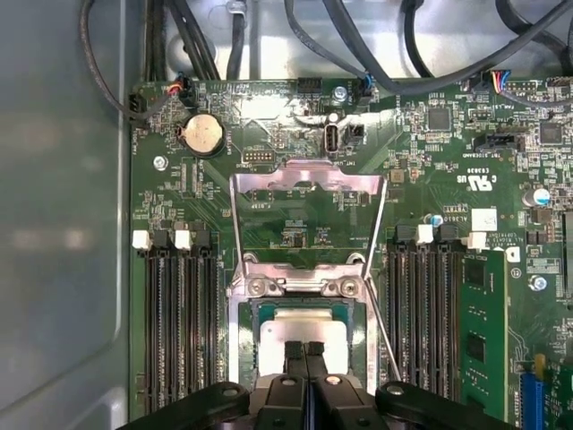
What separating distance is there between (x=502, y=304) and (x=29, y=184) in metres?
0.186

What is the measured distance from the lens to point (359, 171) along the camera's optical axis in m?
0.181

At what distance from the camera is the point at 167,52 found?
205mm

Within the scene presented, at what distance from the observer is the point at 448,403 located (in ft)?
0.319

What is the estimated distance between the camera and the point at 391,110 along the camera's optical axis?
0.609ft

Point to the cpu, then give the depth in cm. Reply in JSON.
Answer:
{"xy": [277, 332], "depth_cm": 17.2}

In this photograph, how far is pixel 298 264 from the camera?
0.183m

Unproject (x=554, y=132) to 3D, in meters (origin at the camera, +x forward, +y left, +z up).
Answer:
(0.182, -0.140, 0.045)

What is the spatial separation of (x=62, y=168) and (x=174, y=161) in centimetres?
5.9

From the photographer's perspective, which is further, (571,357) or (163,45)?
(163,45)

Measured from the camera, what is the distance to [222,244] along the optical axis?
7.27 inches

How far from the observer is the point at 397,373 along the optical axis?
17.9cm

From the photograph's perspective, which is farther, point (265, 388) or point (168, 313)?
point (168, 313)

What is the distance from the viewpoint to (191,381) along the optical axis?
181 mm

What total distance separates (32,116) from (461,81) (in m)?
0.194

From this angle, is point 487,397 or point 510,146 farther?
point 510,146

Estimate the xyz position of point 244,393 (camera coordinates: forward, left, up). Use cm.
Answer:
(10.3, 1.2, -5.1)

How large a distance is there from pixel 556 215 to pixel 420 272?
0.078 m
